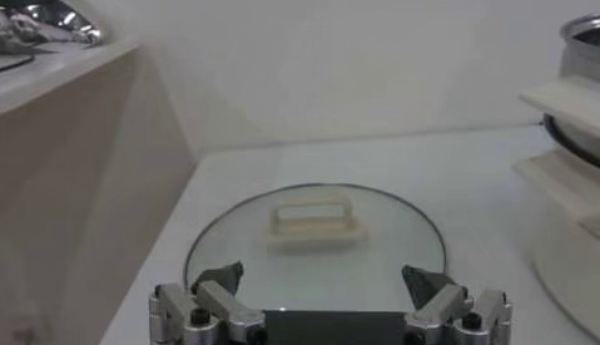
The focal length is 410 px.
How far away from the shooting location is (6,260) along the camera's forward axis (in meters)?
0.856

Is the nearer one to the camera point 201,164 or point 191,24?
point 191,24

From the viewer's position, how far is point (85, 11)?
579 mm

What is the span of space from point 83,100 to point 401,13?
538 millimetres

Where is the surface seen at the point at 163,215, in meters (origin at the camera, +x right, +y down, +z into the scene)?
(-0.262, 0.082, 0.797)

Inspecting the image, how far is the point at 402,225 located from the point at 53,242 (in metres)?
0.714

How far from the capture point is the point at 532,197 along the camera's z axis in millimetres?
503

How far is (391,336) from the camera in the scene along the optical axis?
149mm

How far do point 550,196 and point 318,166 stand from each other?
384 millimetres

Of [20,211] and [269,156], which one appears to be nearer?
[269,156]

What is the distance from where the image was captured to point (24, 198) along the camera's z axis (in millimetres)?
788

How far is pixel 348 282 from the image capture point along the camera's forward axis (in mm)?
410

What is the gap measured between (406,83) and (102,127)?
0.523 metres

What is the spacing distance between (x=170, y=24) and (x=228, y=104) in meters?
0.151

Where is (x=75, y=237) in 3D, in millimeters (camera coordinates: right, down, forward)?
(-446, 130, 826)

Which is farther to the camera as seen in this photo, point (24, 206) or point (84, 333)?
point (84, 333)

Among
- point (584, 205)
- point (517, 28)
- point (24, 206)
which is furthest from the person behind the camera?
point (24, 206)

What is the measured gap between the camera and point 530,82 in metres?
0.657

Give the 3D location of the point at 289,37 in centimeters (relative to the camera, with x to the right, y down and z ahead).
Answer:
(-1.5, -21.0, 64.0)

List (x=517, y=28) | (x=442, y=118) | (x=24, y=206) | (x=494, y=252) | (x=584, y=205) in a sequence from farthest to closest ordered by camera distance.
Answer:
(x=24, y=206) > (x=442, y=118) > (x=517, y=28) > (x=494, y=252) > (x=584, y=205)

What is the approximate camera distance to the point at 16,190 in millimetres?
780

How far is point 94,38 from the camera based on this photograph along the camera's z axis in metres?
0.572

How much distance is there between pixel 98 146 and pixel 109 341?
44.9 centimetres
